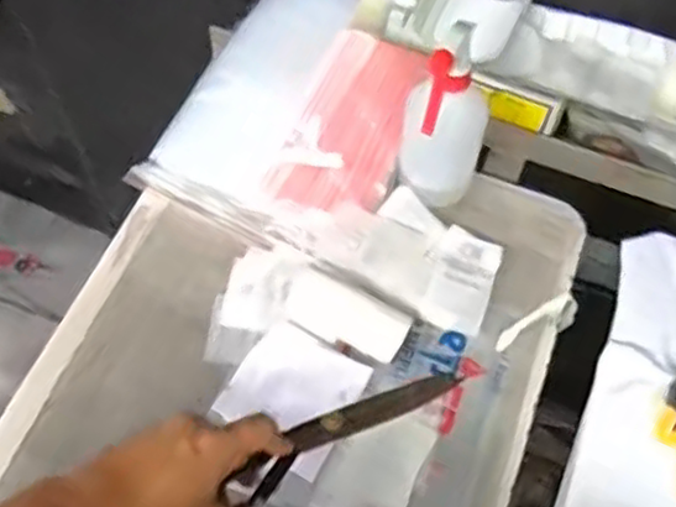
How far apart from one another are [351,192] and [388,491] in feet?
0.878

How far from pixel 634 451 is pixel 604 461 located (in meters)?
0.028

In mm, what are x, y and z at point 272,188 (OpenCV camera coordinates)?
(-60, -60, 758)

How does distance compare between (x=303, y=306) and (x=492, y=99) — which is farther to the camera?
(x=492, y=99)

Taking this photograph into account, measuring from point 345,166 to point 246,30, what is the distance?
0.689ft

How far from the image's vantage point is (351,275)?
72.0 centimetres

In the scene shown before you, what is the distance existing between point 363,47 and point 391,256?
8.83 inches

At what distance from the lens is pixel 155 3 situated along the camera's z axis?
1.354 metres

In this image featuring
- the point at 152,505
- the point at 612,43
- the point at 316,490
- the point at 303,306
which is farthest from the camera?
the point at 612,43

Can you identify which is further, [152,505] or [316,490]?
[316,490]

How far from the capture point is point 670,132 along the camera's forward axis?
745mm

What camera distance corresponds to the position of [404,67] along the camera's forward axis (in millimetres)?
796

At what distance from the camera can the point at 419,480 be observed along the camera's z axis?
653 mm

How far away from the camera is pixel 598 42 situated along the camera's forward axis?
796 millimetres

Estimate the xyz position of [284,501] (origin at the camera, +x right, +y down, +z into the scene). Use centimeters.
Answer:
(-4.1, 19.5, 64.1)

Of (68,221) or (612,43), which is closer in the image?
(612,43)

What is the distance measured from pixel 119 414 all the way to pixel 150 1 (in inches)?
33.58

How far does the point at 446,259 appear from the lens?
0.739 m

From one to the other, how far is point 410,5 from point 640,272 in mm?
351

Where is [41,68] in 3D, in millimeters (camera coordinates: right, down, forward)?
(-491, -307, 1403)

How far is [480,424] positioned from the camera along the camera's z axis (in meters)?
0.676

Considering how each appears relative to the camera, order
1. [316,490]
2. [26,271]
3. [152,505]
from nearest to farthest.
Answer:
[152,505]
[316,490]
[26,271]

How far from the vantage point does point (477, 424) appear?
0.676 meters
